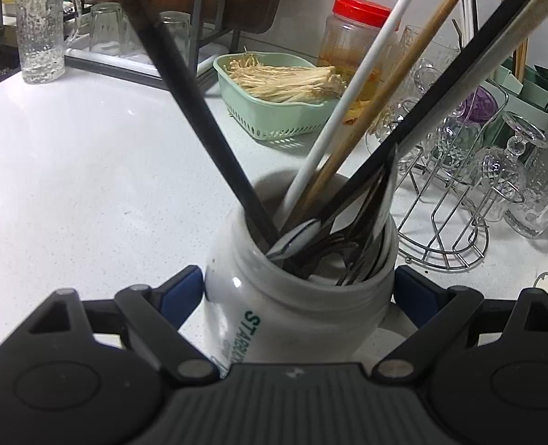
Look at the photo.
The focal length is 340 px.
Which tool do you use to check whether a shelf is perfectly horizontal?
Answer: A spirit level
Which object has the greater depth, the white desk at pixel column 61, row 190 or the white ceramic jar at pixel column 291, row 295?
Answer: the white desk
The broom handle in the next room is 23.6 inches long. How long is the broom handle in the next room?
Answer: 23.6 inches
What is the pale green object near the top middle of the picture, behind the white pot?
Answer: It is a green plastic basket holding a bundle of thin, straw-coloured pieces.
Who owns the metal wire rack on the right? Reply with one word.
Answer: Unknown
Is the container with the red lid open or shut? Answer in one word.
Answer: Shut
